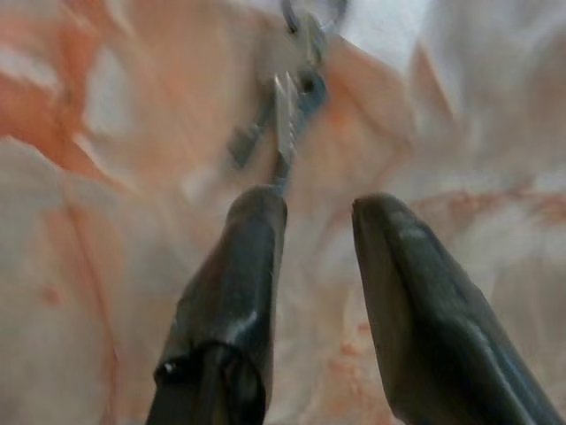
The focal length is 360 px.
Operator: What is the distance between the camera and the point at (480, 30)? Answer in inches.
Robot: 6.0 in
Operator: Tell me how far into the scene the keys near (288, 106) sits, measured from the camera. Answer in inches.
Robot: 6.1 in
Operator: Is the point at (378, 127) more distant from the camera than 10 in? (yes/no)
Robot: no
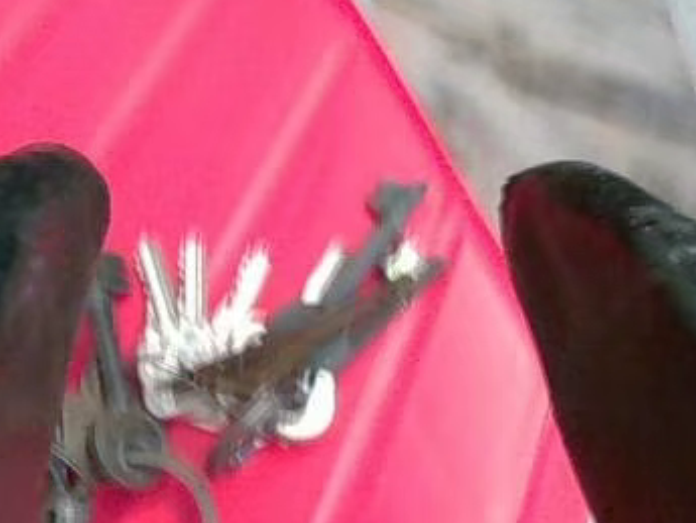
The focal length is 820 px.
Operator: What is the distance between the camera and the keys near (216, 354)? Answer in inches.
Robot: 8.0 in
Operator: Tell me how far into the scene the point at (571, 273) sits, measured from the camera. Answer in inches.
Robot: 3.4 in
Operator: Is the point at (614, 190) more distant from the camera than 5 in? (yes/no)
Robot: no
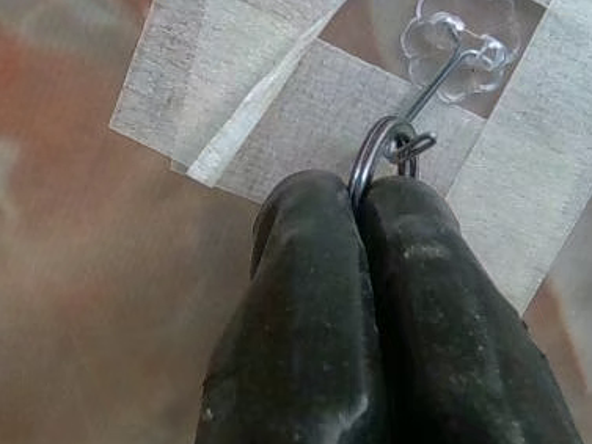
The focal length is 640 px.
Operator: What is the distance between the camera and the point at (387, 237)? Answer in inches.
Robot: 3.3 in
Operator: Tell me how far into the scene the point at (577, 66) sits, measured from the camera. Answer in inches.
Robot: 5.0 in
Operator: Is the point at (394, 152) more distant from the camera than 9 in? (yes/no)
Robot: no
